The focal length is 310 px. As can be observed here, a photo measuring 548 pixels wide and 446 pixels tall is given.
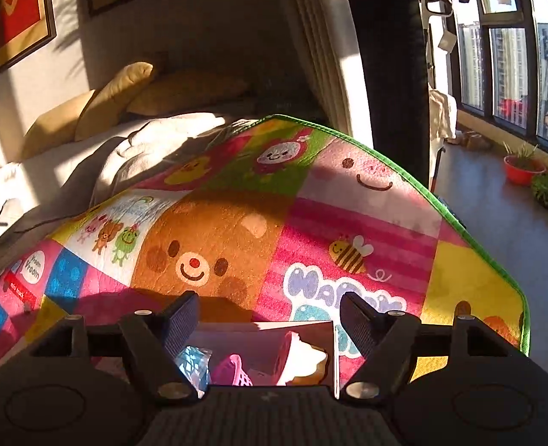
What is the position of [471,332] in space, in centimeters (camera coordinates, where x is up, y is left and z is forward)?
(-3.3, -5.9, 7.8)

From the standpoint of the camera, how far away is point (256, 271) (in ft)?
1.291

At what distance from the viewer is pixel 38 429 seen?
3.4 cm

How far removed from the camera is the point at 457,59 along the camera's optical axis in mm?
2759

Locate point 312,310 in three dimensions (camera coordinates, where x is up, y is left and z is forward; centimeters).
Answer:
(-10.4, -4.6, 36.8)

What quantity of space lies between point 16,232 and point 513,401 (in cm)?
160.4

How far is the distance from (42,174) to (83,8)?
0.749 meters

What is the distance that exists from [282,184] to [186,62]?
879 millimetres

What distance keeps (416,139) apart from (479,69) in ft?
8.863

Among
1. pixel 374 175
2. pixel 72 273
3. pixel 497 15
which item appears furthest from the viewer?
pixel 497 15

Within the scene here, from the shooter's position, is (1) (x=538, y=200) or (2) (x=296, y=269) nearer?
(2) (x=296, y=269)

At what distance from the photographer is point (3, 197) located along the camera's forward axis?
44.57 inches

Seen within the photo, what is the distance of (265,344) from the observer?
321 mm

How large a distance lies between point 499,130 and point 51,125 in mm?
3104

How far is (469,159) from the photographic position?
7.214 ft

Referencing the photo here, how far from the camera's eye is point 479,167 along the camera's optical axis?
2044 millimetres

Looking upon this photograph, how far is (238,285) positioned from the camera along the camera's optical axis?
39.4 cm

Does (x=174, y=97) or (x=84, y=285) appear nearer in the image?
(x=84, y=285)

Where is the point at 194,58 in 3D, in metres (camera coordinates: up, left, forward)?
(0.609, 0.291, 1.044)

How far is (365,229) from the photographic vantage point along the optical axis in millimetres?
386

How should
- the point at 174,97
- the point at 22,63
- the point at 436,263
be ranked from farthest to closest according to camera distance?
the point at 22,63, the point at 174,97, the point at 436,263

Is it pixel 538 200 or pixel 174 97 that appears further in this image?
pixel 538 200

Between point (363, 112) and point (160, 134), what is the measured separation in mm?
536
